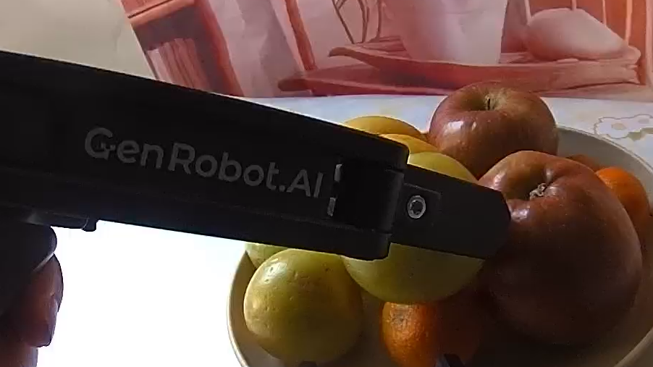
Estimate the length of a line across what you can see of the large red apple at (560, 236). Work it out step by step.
Physical size ~ 6.3 cm
Edge pixels: (560, 157), (562, 343)
Apparent size = sqrt((562 - 560)**2 + (343 - 157)**2) = 186 px
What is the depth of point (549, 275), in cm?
16.5
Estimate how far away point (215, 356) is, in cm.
25.3
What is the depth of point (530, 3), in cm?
43.9
